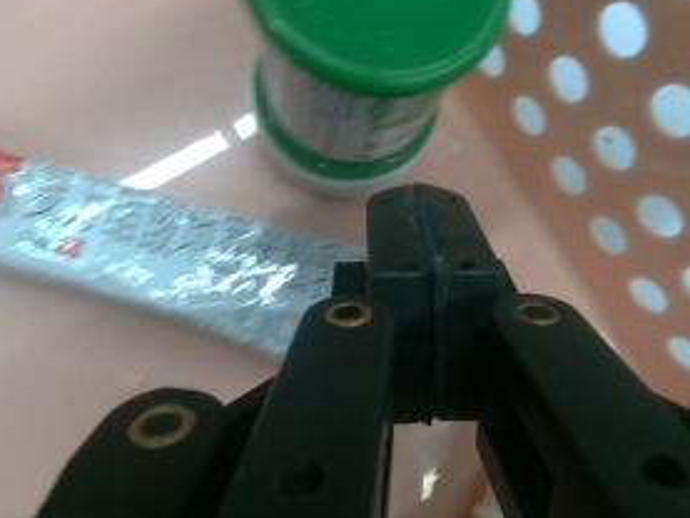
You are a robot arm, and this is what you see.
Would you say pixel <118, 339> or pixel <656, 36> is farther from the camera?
Pixel <118, 339>
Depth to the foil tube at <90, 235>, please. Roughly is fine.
103 millimetres
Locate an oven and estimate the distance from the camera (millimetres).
I don't see any oven in this image.
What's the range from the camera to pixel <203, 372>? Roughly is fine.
117 millimetres
